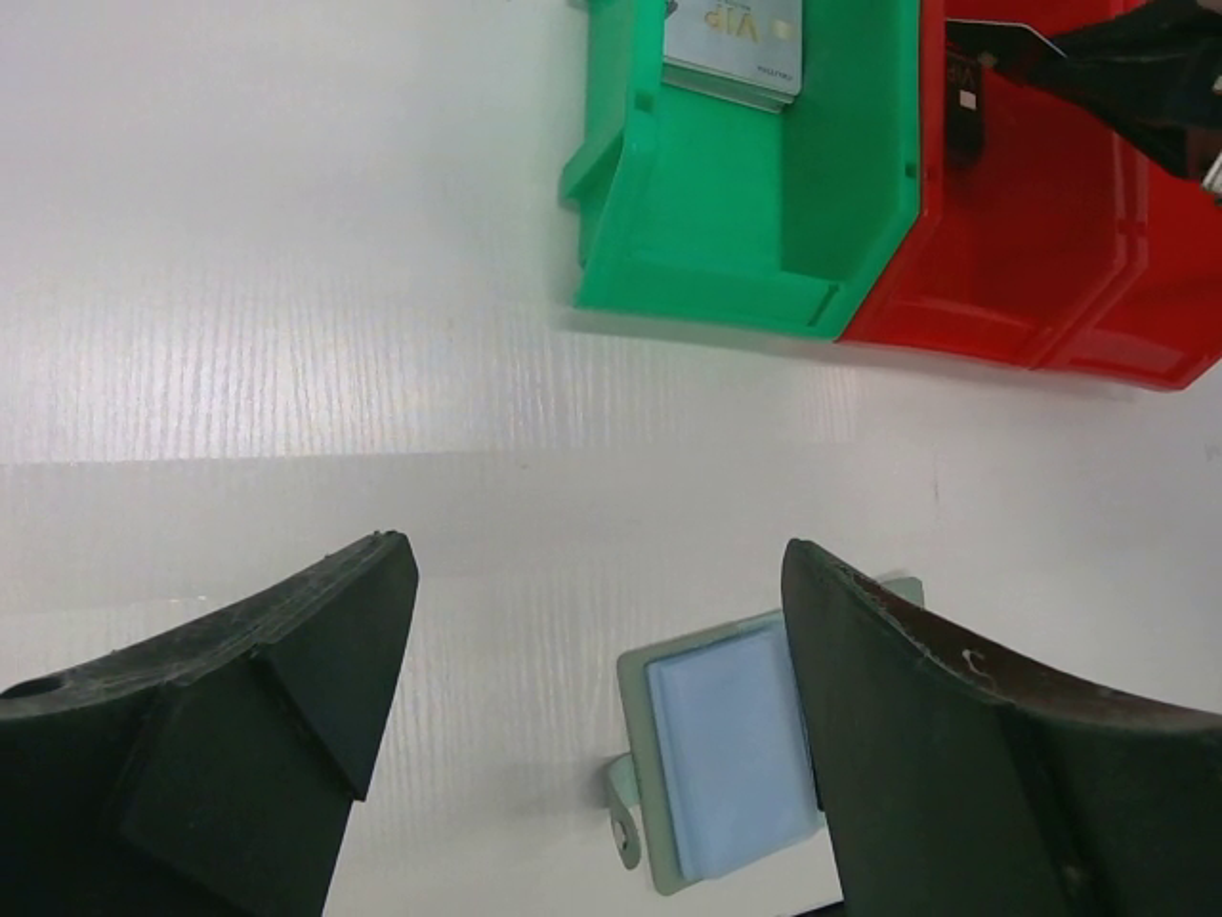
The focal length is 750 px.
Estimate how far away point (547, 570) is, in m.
0.30
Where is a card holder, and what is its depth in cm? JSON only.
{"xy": [726, 757], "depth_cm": 32.3}
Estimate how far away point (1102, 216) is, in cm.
33.0
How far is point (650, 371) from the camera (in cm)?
32.1
